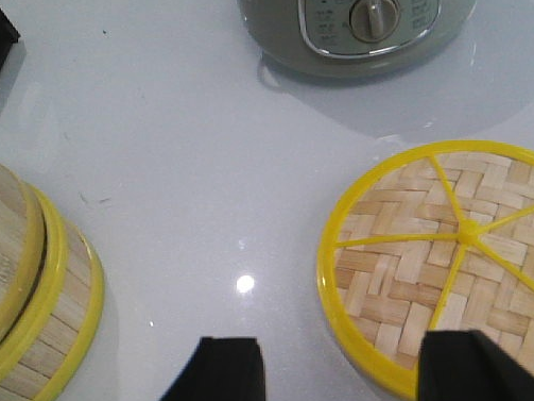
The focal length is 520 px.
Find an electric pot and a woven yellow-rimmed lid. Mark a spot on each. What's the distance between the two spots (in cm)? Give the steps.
Electric pot: pixel (338, 32), depth ≈ 45.0 cm
Woven yellow-rimmed lid: pixel (482, 236), depth ≈ 36.4 cm
Offset in the image plane ≈ 20.0 cm
Depth offset = 45.0 − 36.4 = 8.6 cm
Total distance = √(offset in the image plane² + depth offset²) = √(20.0² + 8.6²) = 21.8 cm
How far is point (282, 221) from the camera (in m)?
0.445
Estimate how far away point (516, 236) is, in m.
0.365
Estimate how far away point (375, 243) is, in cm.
38.6
